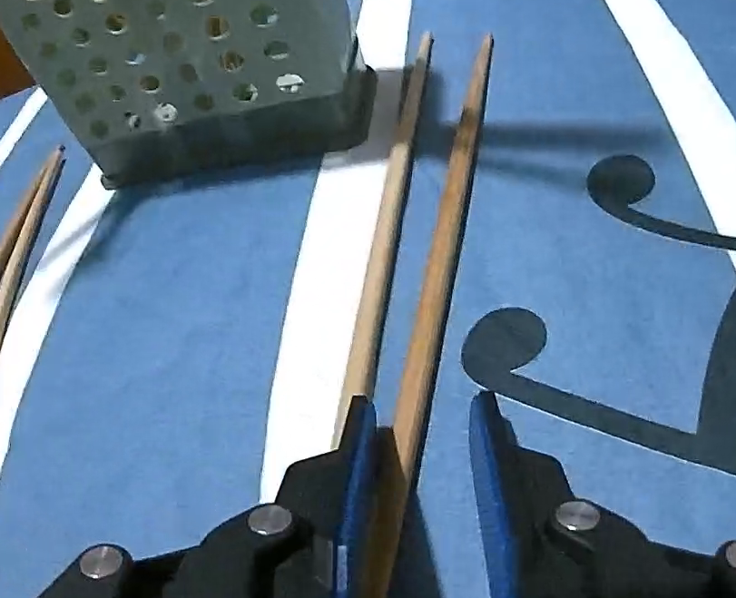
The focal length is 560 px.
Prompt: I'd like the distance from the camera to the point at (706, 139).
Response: 0.167m

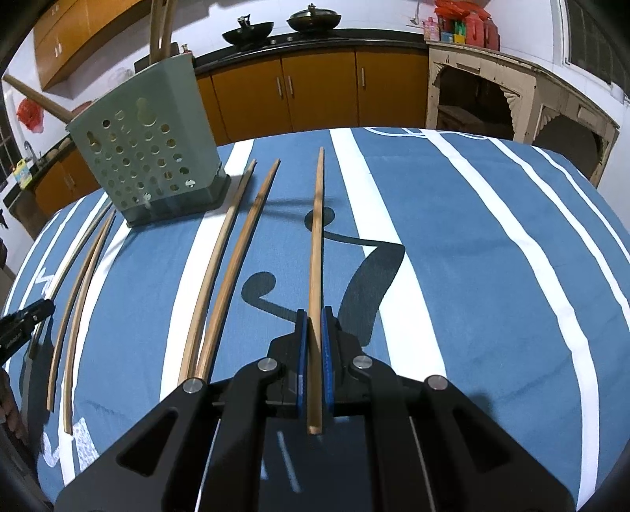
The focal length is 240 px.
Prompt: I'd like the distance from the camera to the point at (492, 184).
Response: 0.202m

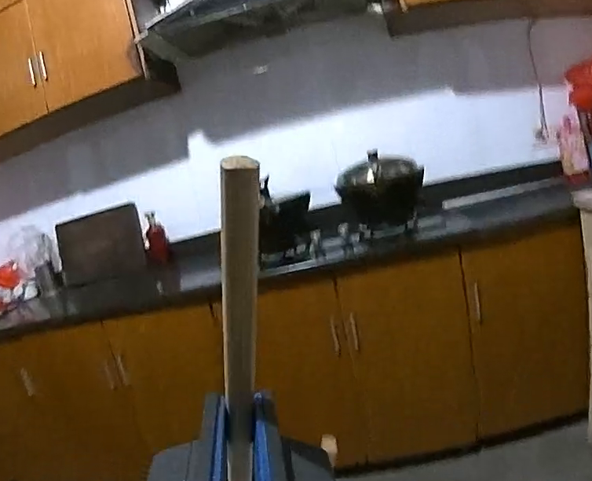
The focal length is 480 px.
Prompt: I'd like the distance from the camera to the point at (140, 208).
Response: 2.000m

